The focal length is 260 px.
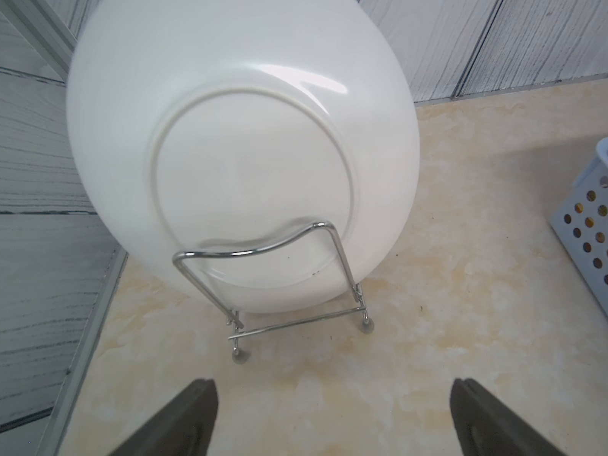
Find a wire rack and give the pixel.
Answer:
(260,253)

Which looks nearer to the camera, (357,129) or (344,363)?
(357,129)

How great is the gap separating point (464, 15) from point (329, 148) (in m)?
0.331

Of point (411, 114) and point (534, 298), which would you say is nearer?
point (411, 114)

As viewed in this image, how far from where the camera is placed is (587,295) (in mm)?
200

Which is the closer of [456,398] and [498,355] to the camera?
[456,398]

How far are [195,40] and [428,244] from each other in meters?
0.238

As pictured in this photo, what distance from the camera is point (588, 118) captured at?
0.992 ft

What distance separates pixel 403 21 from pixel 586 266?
0.319m

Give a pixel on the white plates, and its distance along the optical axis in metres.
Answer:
[243, 158], 0.131 metres

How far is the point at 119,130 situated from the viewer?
0.419 ft

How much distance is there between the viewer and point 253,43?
0.112m

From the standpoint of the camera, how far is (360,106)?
125mm

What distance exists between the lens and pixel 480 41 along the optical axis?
1.075 ft

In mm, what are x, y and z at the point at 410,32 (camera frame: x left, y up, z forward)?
(-137, 232, 327)

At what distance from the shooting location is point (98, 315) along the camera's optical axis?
29.6cm

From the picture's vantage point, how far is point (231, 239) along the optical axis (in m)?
0.154

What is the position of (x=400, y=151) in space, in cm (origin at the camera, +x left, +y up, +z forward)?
(-5.5, 4.0, 14.2)

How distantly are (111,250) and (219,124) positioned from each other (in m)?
0.341
